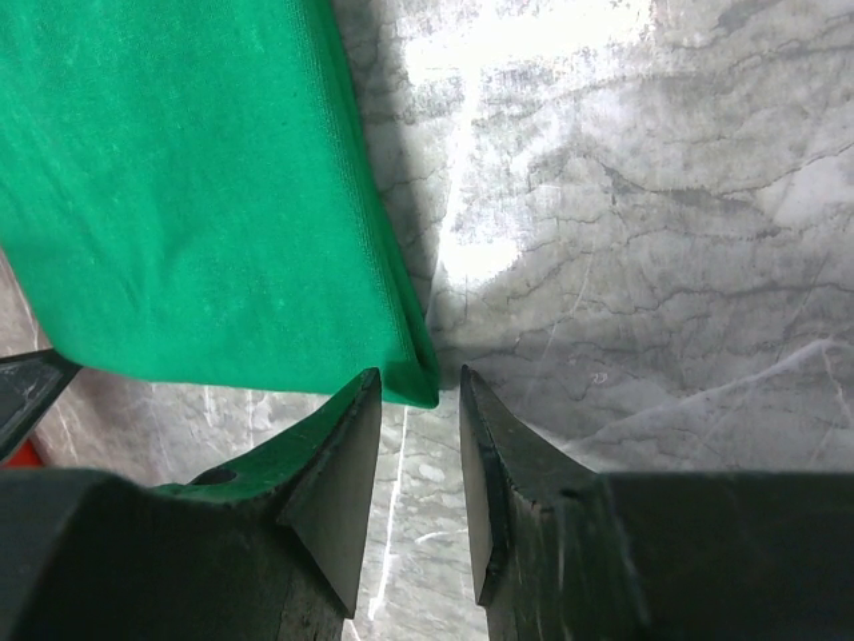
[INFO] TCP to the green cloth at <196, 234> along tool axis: 2.1 in
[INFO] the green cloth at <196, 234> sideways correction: Left: 3.0 in
